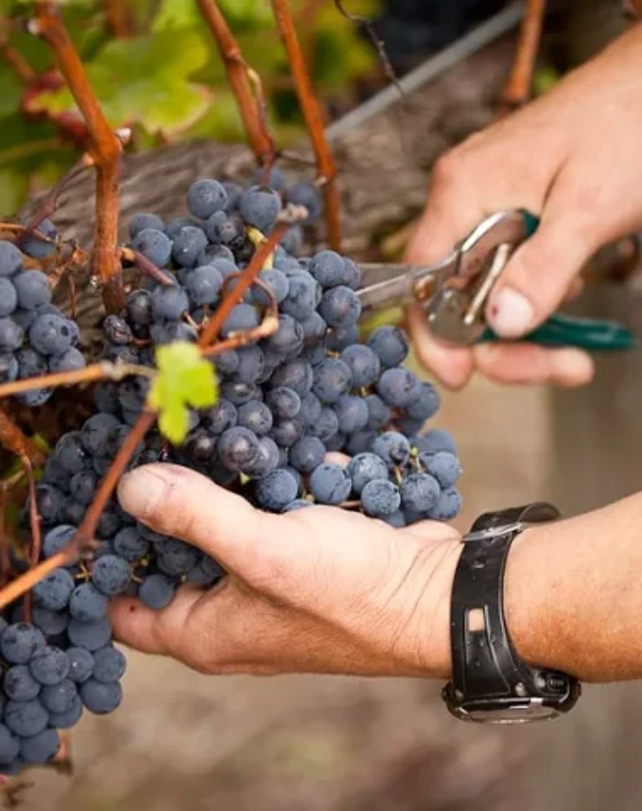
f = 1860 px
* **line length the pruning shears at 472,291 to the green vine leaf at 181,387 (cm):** 38.4
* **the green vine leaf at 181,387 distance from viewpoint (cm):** 62.9
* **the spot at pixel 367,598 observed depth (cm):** 81.5
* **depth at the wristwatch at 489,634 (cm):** 81.3
